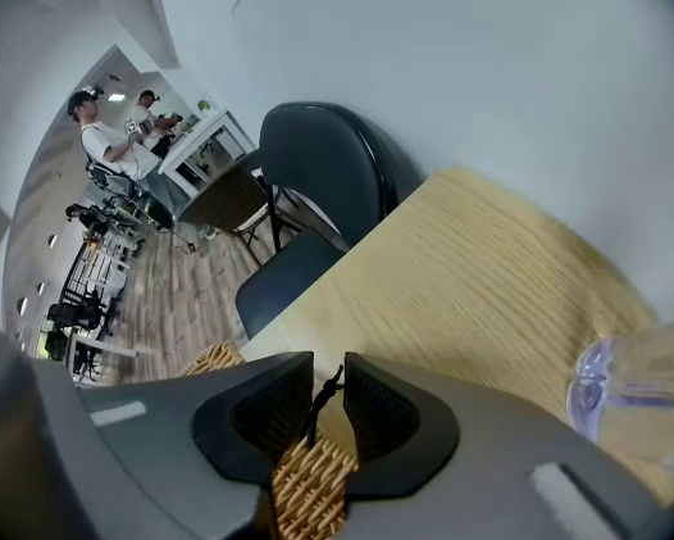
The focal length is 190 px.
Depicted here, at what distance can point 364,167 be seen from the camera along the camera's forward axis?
0.611ft

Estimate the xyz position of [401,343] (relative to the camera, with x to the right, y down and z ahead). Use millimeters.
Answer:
(42, 48, 119)

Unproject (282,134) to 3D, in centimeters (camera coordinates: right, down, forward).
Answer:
(-10.1, -25.3, 30.6)

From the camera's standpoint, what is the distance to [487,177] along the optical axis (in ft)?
0.438

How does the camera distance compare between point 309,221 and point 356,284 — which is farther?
point 309,221

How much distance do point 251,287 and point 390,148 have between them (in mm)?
610

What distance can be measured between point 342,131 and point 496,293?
21.2 centimetres

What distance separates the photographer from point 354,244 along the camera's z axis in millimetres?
287

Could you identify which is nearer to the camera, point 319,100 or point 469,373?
point 469,373

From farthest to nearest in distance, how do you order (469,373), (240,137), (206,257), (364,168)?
(206,257)
(240,137)
(364,168)
(469,373)

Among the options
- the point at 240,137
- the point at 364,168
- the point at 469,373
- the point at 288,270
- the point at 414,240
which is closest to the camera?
the point at 469,373

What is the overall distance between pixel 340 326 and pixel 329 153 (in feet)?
0.697

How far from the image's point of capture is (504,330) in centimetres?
9.5

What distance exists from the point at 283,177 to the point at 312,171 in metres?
0.146

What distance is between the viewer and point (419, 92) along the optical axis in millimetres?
120

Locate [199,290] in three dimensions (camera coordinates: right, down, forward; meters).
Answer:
(-1.098, 0.174, 1.346)

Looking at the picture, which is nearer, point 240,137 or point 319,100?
point 319,100

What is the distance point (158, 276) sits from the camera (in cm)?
173.4

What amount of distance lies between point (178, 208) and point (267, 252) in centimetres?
87.4

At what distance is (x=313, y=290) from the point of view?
16.0 centimetres

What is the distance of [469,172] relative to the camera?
0.144m

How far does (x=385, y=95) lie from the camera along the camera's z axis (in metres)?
0.147

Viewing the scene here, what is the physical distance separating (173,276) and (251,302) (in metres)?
1.661
